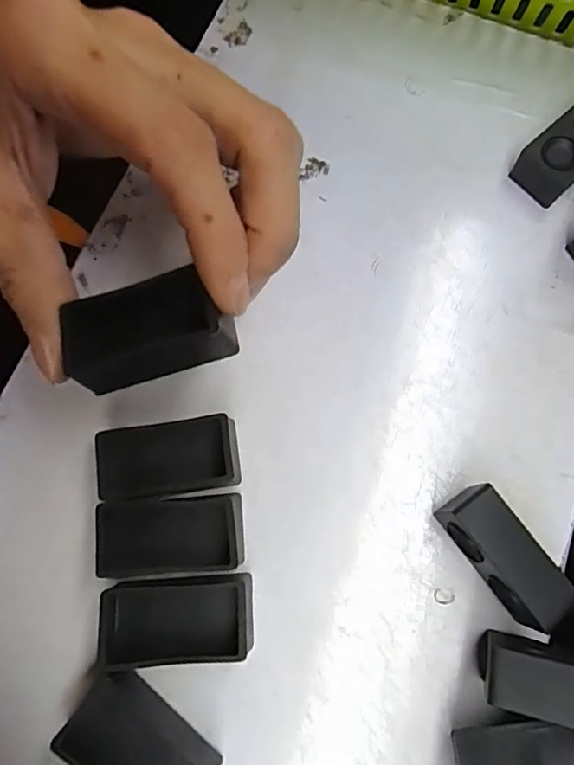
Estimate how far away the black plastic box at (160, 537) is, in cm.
16.6
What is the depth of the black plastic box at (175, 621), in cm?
15.9
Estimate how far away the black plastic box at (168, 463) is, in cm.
17.2
